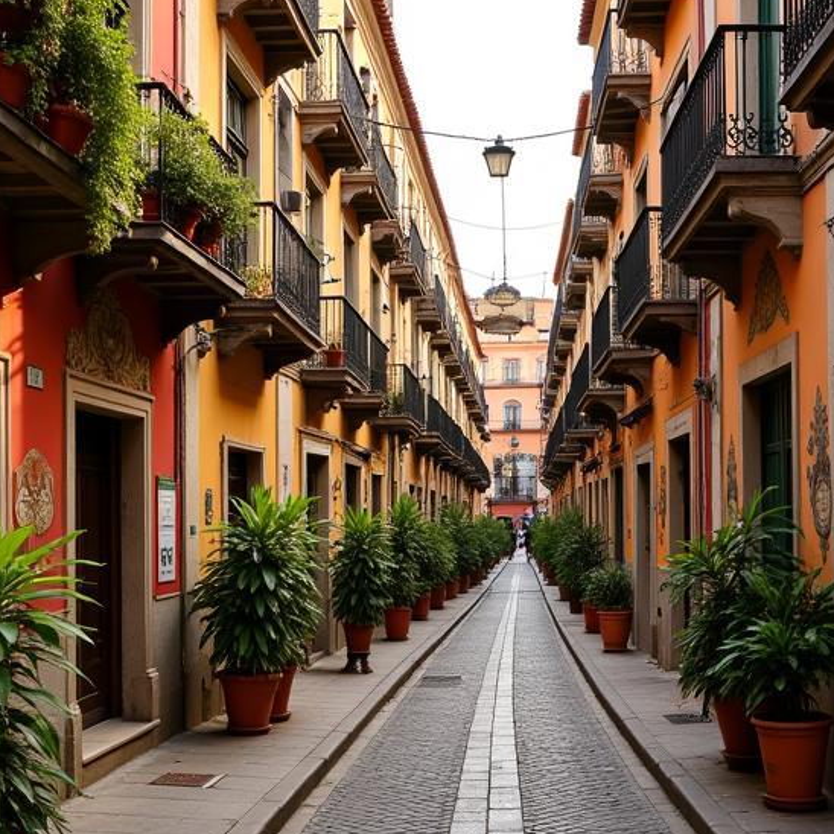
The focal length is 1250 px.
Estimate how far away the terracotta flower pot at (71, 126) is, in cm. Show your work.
Edge pixels: (70, 101), (70, 156)
Physical size ≈ 29.2 cm
Size in pixels = 156 - 101 = 55 px
Depth = focal length * physical size / size in pixels = 1250 * 29.2 / 55 = 663.6 cm
